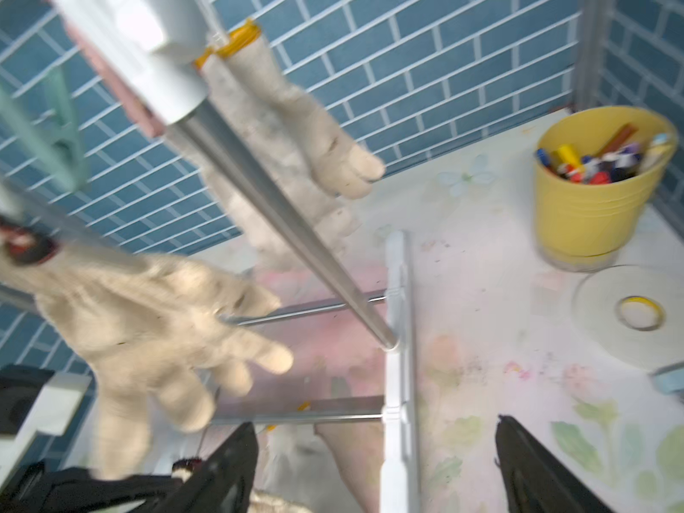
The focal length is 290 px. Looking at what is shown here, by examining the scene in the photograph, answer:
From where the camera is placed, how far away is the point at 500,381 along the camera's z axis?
13.14 inches

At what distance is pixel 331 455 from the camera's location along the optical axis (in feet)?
1.235

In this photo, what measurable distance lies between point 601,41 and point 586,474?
60.0cm

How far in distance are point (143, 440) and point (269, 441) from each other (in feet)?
0.786

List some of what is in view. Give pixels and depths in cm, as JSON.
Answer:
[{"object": "tape roll", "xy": [639, 313], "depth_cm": 29.9}]

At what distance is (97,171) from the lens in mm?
725

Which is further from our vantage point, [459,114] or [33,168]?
[33,168]

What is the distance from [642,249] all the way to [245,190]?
0.472m

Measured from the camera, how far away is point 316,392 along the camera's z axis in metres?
0.442

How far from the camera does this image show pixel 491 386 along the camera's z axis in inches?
13.20

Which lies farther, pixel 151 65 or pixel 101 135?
pixel 101 135

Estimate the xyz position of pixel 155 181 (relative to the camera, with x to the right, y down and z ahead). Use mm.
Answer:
(-440, -167, 741)

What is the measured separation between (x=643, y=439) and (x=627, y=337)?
9.8 centimetres

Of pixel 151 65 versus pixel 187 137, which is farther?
pixel 187 137

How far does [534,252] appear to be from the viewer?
39.9 centimetres

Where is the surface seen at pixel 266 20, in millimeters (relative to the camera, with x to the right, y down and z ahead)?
(-121, -361, 500)

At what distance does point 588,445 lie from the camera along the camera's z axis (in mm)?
267

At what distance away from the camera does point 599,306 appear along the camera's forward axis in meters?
0.321
